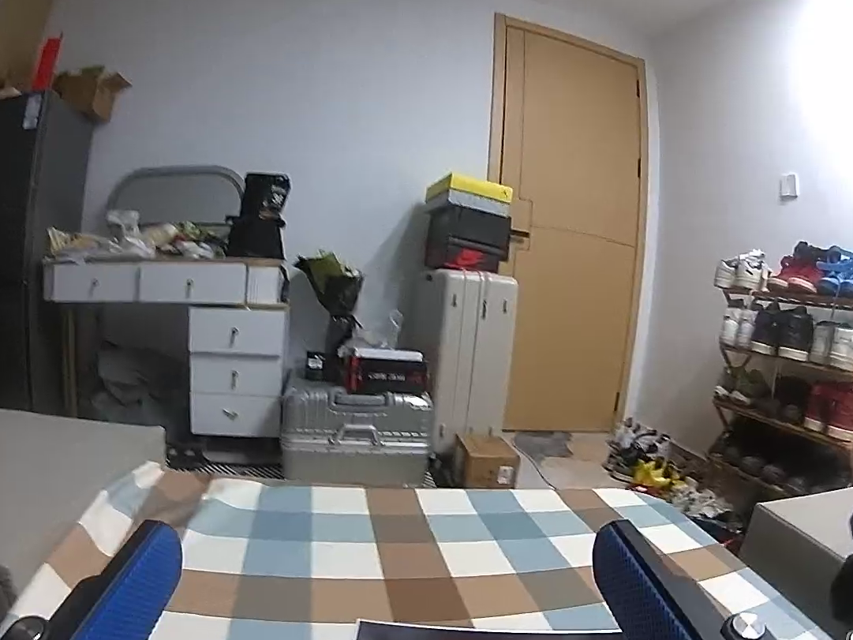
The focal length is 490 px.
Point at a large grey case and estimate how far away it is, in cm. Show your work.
Position in the image: (338, 435)
Edge pixels: (282, 429), (428, 443)
Span in the image = sqrt((428 - 282)^2 + (443 - 429)^2) = 147 px
Actual span: about 46.4 cm
Distance = focal length * actual span / span in the image = 490 * 46.4 / 147 = 154.7 cm
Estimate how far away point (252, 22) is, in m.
1.739
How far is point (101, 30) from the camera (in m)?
1.607
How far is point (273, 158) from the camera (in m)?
1.922
